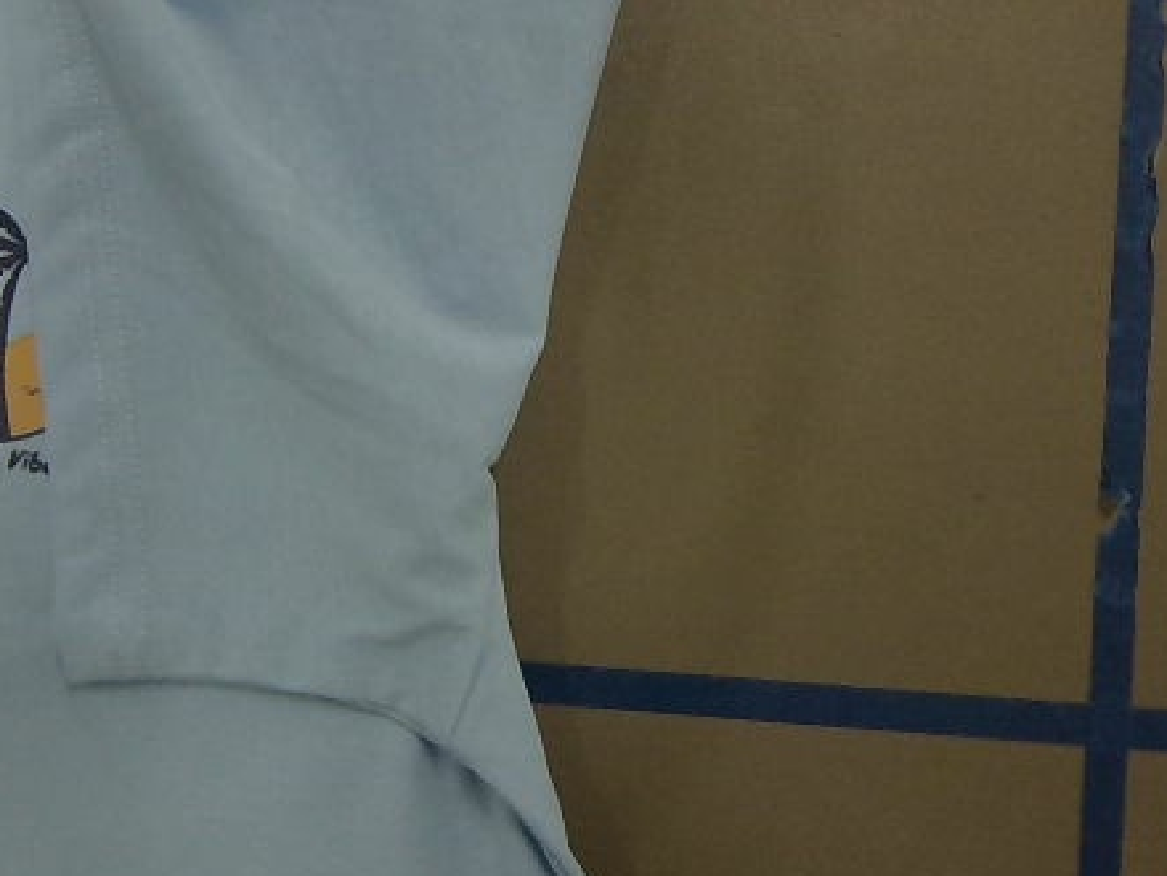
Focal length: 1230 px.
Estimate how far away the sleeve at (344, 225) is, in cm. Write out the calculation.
Physical size: about 13.2 cm
Edge pixels: (31, 156), (551, 271)
Apparent size = sqrt((551 - 31)^2 + (271 - 156)^2) = 533 px
Distance = focal length * physical size / apparent size = 1230 * 13.2 / 533 = 30.5 cm
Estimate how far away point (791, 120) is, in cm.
30.1
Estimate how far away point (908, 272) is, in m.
0.298
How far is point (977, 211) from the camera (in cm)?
29.8
